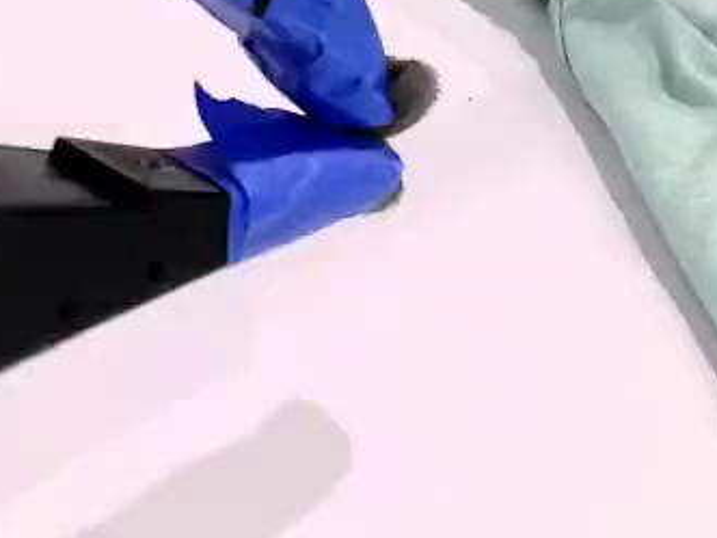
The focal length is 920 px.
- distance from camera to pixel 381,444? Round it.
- 16 centimetres or so.
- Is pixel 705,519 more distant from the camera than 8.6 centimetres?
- Yes.
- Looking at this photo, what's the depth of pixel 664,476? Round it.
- It's 15 centimetres away.
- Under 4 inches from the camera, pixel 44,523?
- No.
